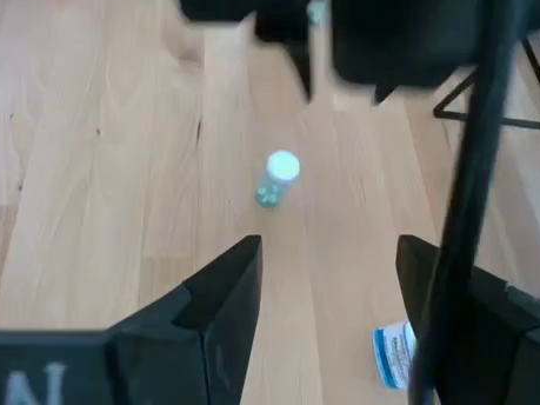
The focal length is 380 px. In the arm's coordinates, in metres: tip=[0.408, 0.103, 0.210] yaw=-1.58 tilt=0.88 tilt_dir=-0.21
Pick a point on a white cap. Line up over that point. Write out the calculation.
White cap: at (284, 167)
Where the gripper would land: (234, 341)
Error right in the image ≈ 0.022 m
Error up in the image ≈ 0.122 m
Image right, in the arm's axes = (cos(yaw), sin(yaw)) = (cos(-1.58), sin(-1.58)) = (-0.009, -1.000)
Image up, in the arm's axes = (-sin(yaw), cos(yaw)) = (1.000, -0.009)
Move = error right × image right + error up × image up = 0.022 × (-0.009, -1.000) + 0.122 × (1.000, -0.009) = (0.122, -0.023) m
Target = tip + move = (0.408, 0.103) + (0.122, -0.023) = (0.530, 0.080) m
Distance to move = √(0.122² + (-0.023)²) = 0.124 m
Lined up already (within 0.02 m)? 0.124 ≥ 0.02, so no
